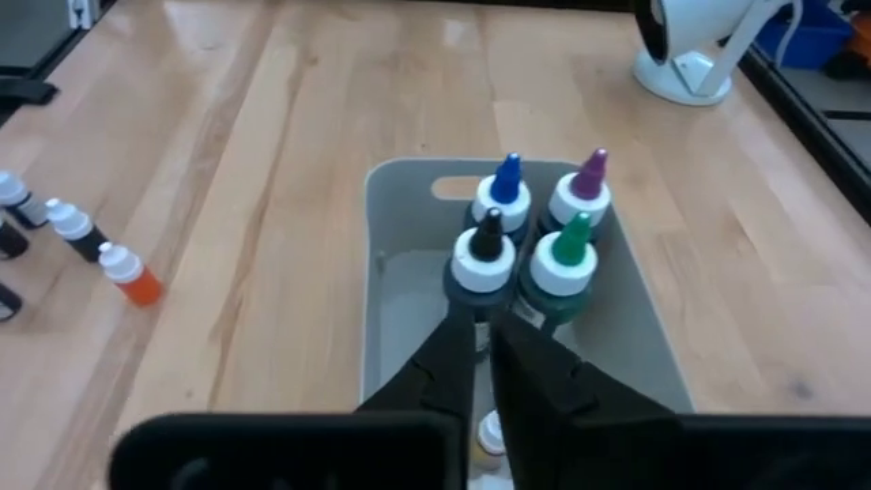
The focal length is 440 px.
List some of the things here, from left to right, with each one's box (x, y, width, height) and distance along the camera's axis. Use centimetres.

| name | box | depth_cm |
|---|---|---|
| bottle with black cap | [46, 199, 62, 64] | 26.8 |
| small orange bottle | [99, 242, 63, 64] | 25.1 |
| gray plastic bin | [361, 158, 332, 261] | 29.8 |
| bottle with black cap | [442, 208, 74, 153] | 19.2 |
| bottle with purple cap | [464, 152, 67, 96] | 20.7 |
| bottle with green cap | [512, 212, 85, 123] | 20.0 |
| bottle with purple cap | [536, 148, 75, 94] | 21.3 |
| white desk lamp | [633, 0, 170, 106] | 47.5 |
| blue plastic bin | [755, 0, 97, 69] | 203.8 |

